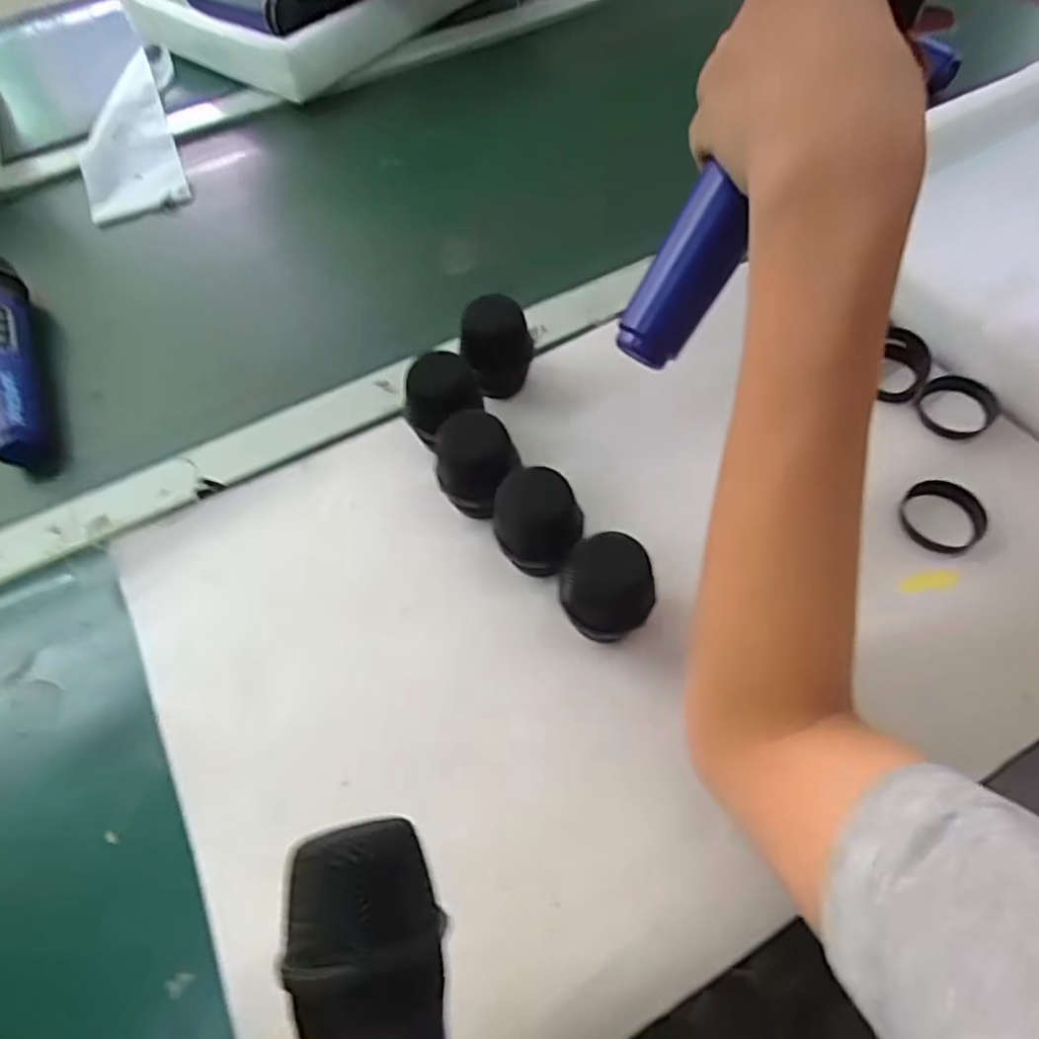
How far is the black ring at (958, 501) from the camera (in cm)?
37.1
